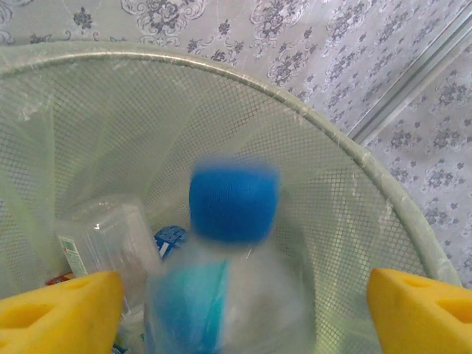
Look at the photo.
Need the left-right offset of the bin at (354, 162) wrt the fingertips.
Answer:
For the bin at (354, 162): 0.079 m to the right.
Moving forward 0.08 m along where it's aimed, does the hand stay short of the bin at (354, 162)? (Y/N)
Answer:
Y
